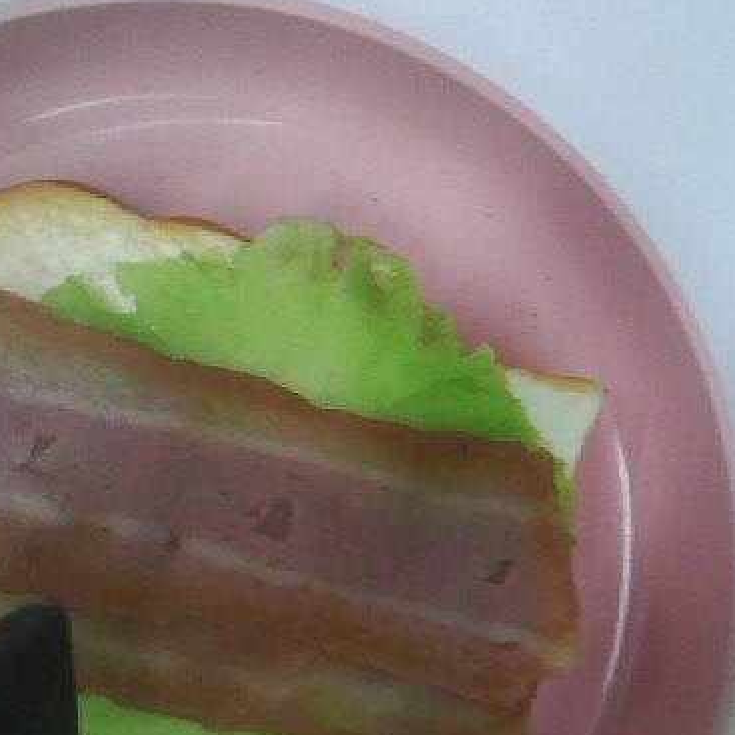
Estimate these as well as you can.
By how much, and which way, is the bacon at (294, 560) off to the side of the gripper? left: 28mm
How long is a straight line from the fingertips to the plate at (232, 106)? approximately 128mm
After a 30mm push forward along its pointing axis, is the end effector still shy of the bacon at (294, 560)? yep
